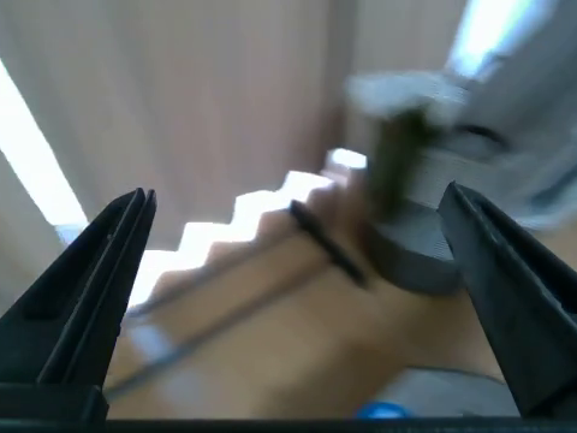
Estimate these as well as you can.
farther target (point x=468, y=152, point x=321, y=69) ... Point x=321, y=69.
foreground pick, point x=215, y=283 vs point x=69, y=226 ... Point x=69, y=226.
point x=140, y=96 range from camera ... 30.1 inches.
